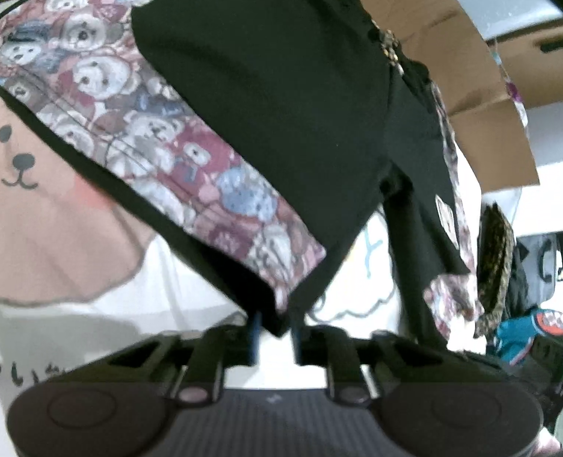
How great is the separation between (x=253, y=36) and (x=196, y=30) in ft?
0.174

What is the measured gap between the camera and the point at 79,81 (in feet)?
0.356

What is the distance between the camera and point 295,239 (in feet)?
0.562

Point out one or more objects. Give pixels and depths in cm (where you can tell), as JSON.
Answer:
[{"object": "pink bear", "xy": [36, 211]}, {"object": "leopard-print garment", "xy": [494, 255], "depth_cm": 45.6}]

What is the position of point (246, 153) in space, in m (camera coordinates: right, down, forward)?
(-0.022, -0.048, 0.169)

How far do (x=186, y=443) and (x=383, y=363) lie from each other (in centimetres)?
5.6

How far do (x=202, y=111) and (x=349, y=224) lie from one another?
0.138 metres

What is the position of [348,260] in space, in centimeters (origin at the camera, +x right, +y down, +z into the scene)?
(5.4, 2.6, 21.5)

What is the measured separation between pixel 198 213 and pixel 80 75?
11.6cm

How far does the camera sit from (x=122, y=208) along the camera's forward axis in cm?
12.7

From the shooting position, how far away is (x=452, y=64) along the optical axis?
1.420 ft

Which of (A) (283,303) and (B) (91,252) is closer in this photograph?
(B) (91,252)

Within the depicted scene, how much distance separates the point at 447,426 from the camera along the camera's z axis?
3.5cm

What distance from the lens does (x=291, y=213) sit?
17.6cm

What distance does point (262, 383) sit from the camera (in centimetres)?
15.6

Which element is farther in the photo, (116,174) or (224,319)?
(224,319)

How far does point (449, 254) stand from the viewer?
328mm

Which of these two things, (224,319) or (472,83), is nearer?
(224,319)
